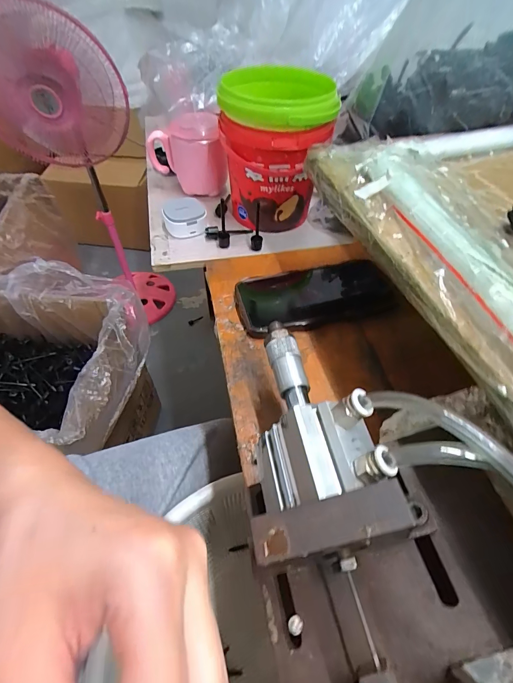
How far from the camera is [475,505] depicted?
0.21 metres

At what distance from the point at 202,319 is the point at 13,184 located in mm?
738

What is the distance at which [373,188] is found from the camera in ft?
0.85

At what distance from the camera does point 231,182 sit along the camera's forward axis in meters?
0.43

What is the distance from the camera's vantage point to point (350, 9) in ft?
1.43

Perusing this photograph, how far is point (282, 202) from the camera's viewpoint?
43.0 centimetres

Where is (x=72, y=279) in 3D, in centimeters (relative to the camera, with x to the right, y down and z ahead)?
(-42.0, -14.3, 79.2)

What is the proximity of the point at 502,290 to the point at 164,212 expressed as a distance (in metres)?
0.39

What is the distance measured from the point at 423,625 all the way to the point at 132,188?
1.46 metres

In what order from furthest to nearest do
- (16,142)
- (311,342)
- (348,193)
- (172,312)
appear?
1. (172,312)
2. (16,142)
3. (311,342)
4. (348,193)

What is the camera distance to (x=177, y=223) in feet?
1.45

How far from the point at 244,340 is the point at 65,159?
906 mm

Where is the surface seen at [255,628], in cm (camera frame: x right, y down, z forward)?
(-0.1, 36.8, 44.2)

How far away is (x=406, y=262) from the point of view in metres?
0.21

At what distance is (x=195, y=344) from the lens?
1282 mm

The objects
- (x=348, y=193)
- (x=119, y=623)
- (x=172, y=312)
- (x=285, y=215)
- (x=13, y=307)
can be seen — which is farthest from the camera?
(x=172, y=312)

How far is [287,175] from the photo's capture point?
1.316ft

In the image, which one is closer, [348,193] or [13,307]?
[348,193]

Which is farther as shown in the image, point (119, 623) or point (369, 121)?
point (369, 121)

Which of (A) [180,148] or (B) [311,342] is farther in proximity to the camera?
(A) [180,148]

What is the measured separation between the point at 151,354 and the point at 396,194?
1.12 m

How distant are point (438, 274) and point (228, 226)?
12.70 inches

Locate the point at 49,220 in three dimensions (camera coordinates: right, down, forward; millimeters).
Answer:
(-684, -401, 1144)
